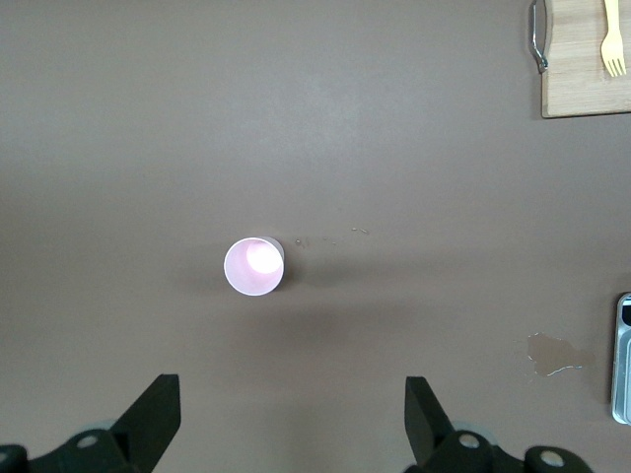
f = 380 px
Q1. Does the hand's line of travel pass the pink cup at a distance of 30 mm or less?
A1. no

Q2. What's the forward offset of the pink cup from the fingertips along the tool axis in millimetres?
A2. 399

